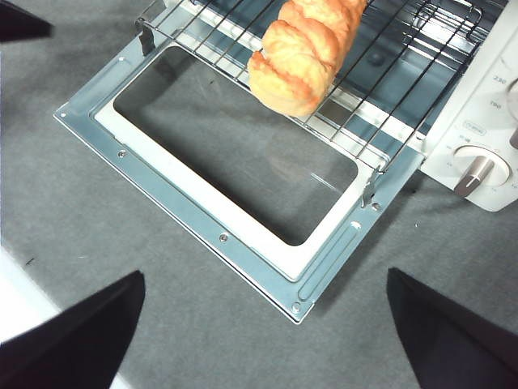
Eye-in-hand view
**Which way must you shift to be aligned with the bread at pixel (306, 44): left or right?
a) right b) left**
a

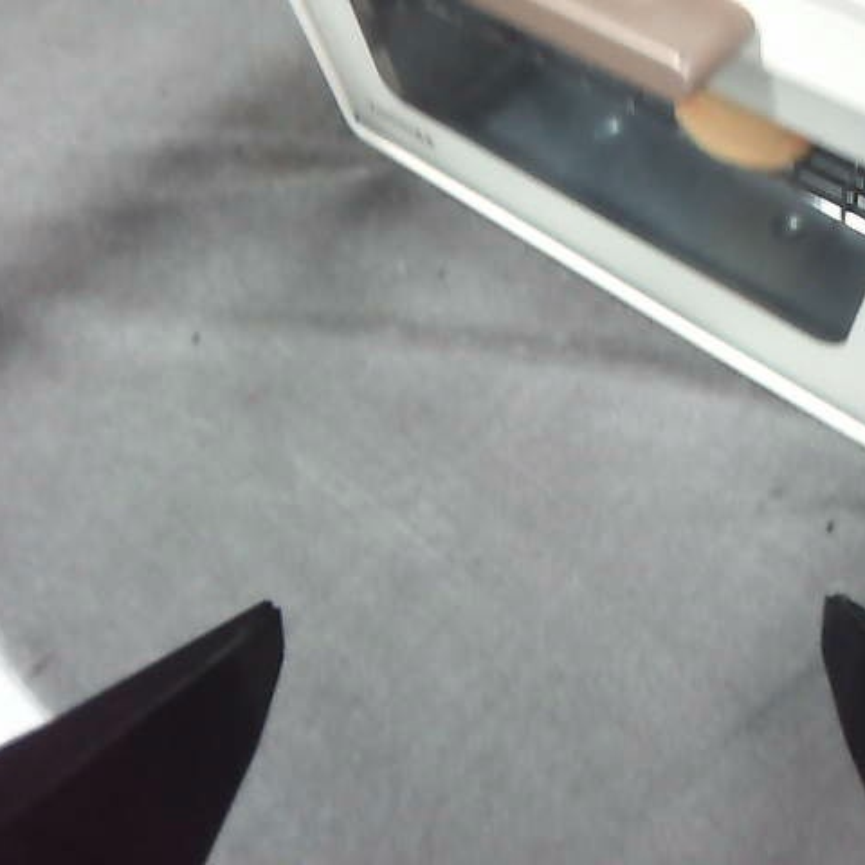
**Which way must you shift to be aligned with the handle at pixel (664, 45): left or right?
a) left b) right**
b

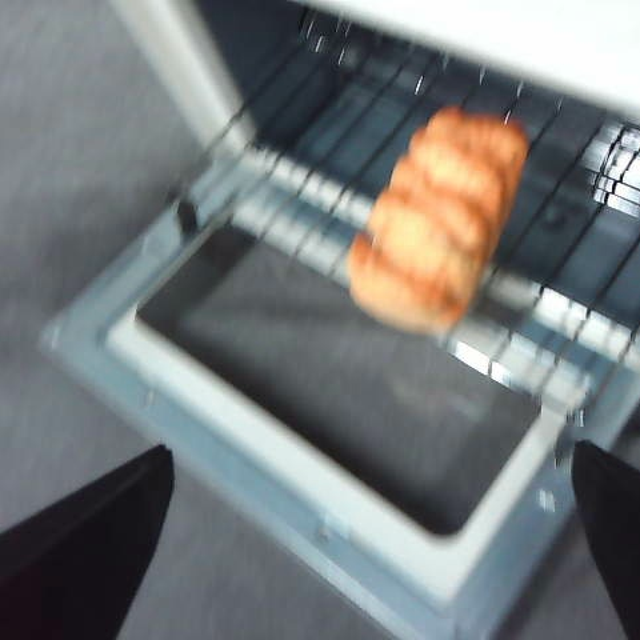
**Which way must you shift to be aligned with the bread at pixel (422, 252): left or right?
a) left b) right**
b

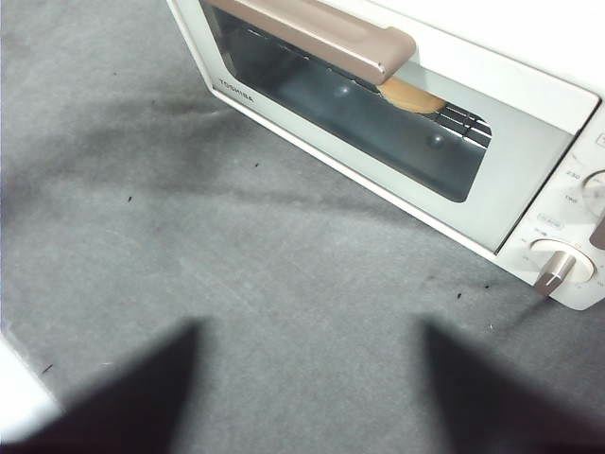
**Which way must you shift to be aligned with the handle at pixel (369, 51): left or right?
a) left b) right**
b

